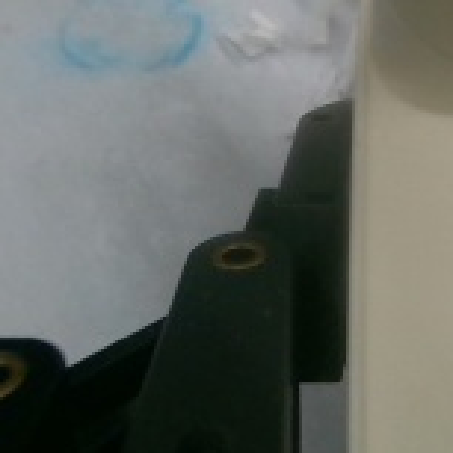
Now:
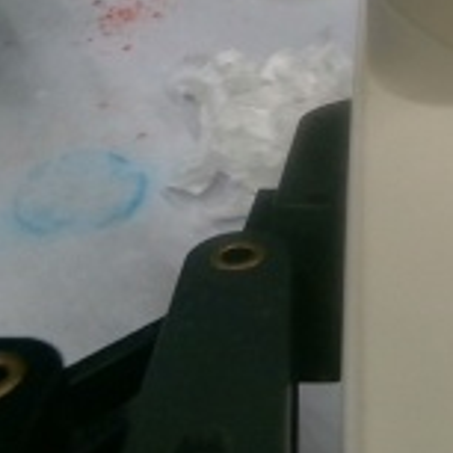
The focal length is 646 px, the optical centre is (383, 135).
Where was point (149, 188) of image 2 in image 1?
[204, 32]
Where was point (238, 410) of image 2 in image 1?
on the gripper
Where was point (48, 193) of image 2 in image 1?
[97, 25]
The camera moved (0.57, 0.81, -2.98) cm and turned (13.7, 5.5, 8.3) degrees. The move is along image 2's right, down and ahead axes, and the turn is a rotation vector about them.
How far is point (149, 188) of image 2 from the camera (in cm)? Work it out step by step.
Same point in image 1: (204, 32)
Lens distortion: small
With the camera's turn undone = (204, 32) rotated by (-13.7, -5.5, -8.3) degrees = (134, 218)
Parallax in y = 218 - 188 = 30 px
Pixels from centre = 218 - 135 = 83 px
Depth = (focal length · move down - pixels from centre · move ahead) / parallax = (646 · 0.81 - 83 · (-2.98)) / 30 = (523.26 - (-247.34)) / 30 = 770.6 / 30 = 25.7 cm
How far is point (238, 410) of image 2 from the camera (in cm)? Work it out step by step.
Same point in image 1: it moves with the camera, so can't triangulate
Depth by eye ≈ 5.2 cm
